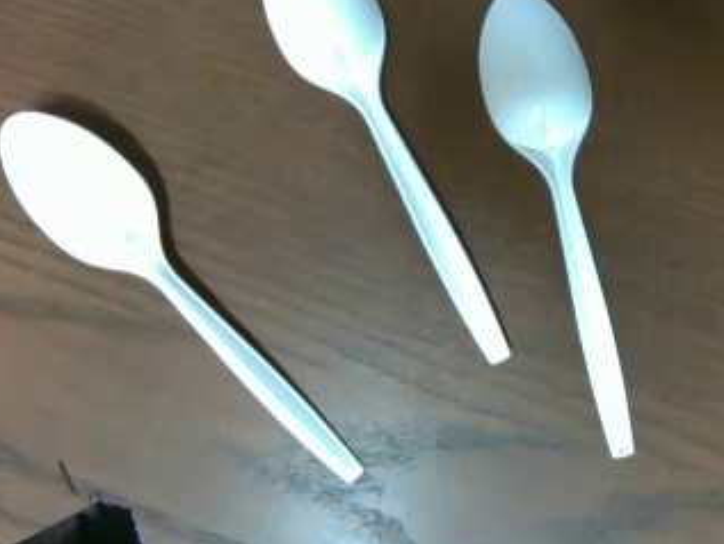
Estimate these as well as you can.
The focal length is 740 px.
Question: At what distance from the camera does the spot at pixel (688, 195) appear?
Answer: 0.248 m

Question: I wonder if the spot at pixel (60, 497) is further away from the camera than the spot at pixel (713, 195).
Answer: Yep

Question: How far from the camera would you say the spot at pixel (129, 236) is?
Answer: 0.274 m

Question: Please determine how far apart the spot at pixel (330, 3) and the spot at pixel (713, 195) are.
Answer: 0.150 m

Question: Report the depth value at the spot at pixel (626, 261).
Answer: 0.252 m

